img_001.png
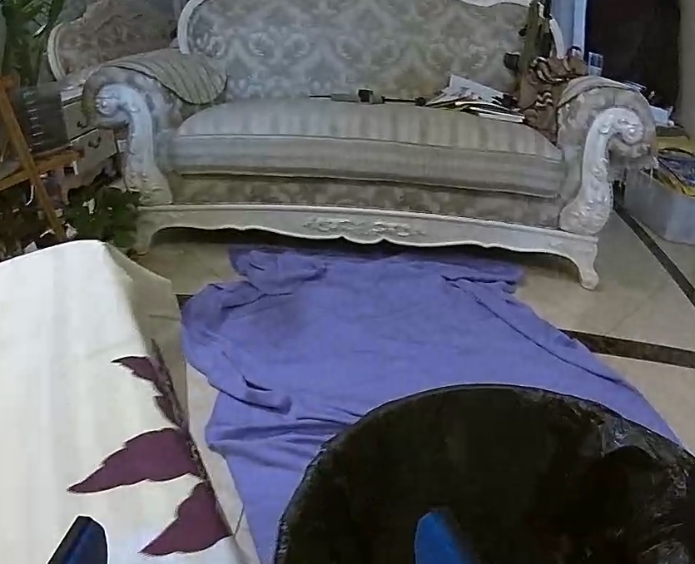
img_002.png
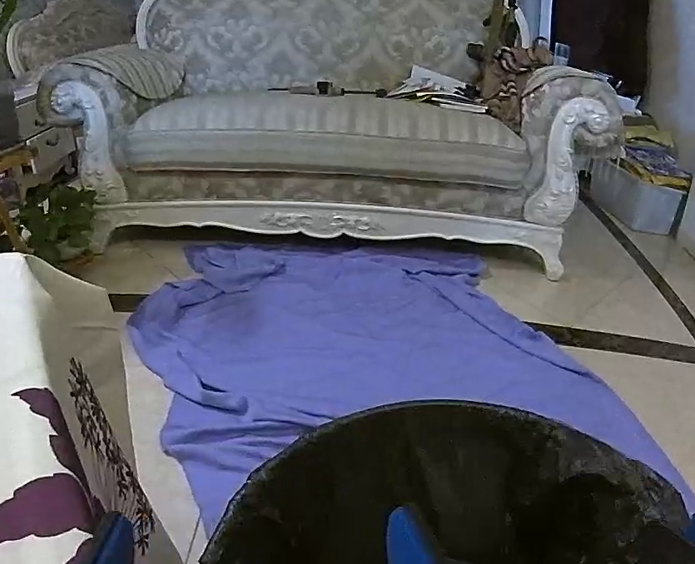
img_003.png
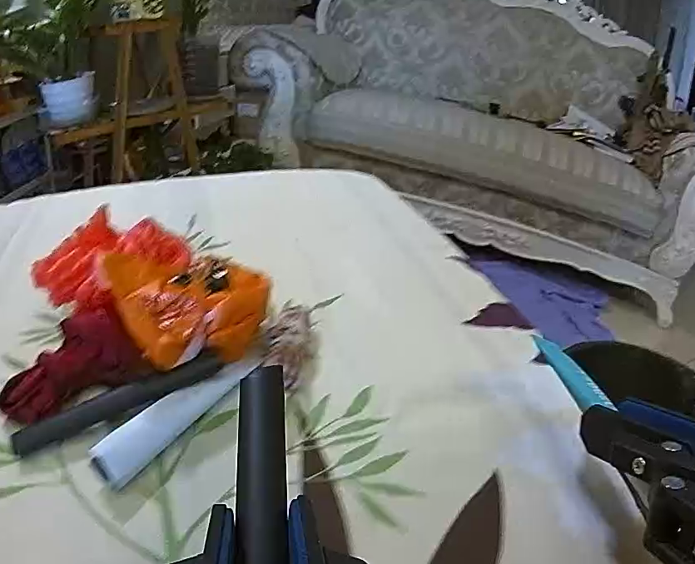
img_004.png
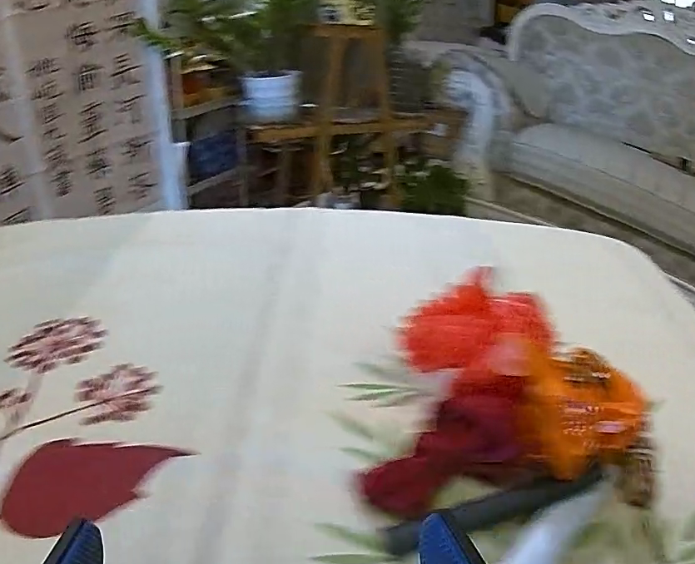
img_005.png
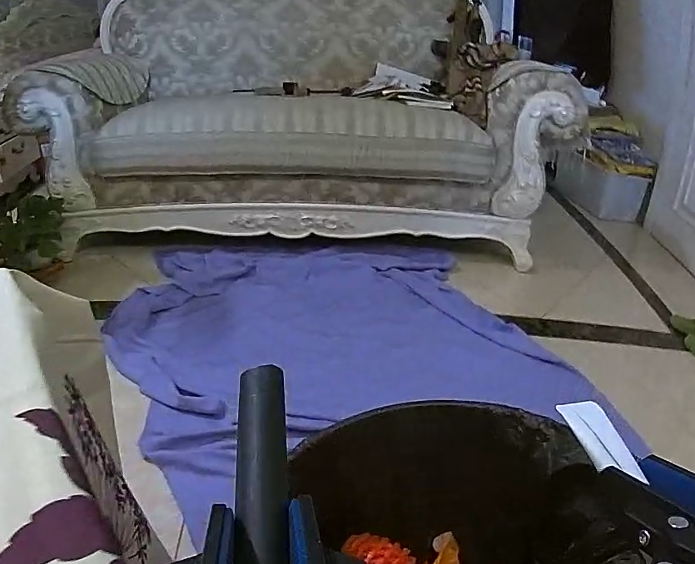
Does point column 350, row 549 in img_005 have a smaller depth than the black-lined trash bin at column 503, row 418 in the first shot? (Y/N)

Y

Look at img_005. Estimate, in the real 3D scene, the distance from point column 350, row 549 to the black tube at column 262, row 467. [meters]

0.20 m

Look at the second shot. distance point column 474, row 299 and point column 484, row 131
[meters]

0.52 m

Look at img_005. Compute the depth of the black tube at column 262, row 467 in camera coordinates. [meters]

0.12 m

